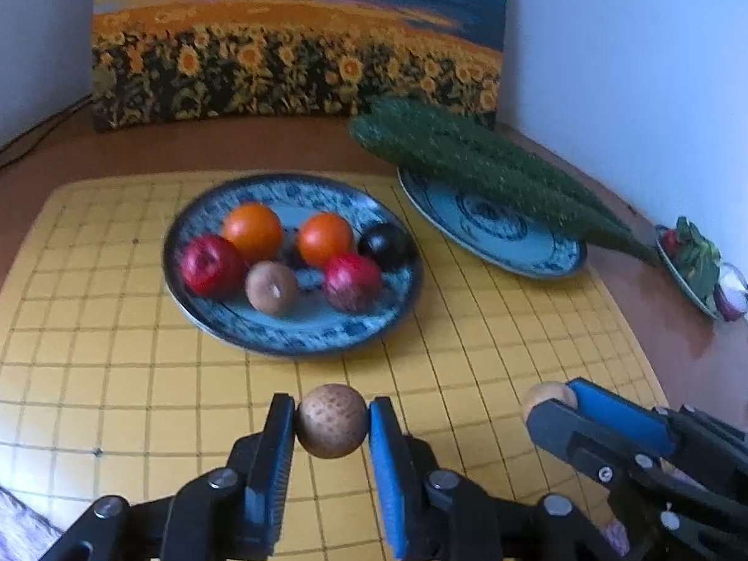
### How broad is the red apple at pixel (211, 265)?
3.0 centimetres.

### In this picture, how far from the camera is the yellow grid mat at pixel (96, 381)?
15.5 centimetres.

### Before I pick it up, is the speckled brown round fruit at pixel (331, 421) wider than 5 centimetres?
No.

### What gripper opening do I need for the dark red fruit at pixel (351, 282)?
3.0 centimetres.

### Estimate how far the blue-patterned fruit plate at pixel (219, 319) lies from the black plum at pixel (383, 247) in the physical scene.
9.7 centimetres.

